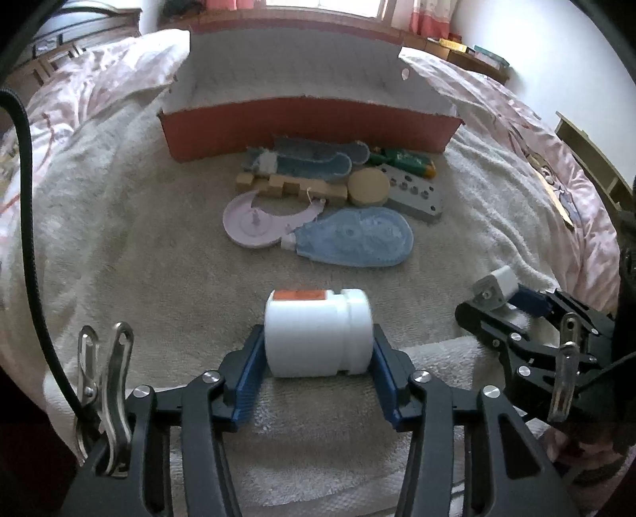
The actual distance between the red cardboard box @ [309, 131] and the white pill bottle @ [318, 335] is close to 155 millimeters.
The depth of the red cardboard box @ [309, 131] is 171 millimeters.
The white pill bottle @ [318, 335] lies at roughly 93 millimeters from the camera.
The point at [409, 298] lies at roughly 148 millimeters from the camera.
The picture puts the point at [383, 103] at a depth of 254 millimeters.
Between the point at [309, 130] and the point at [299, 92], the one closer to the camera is the point at [309, 130].
